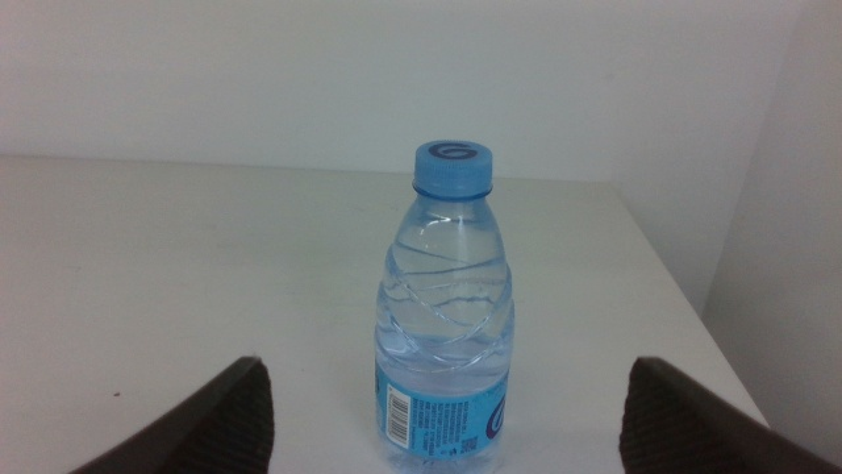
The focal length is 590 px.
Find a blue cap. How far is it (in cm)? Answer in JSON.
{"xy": [451, 162], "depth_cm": 22.8}
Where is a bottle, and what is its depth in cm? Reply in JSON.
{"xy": [445, 307], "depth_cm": 24.0}
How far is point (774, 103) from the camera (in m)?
0.60
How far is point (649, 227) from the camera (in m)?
0.68
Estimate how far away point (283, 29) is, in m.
0.58
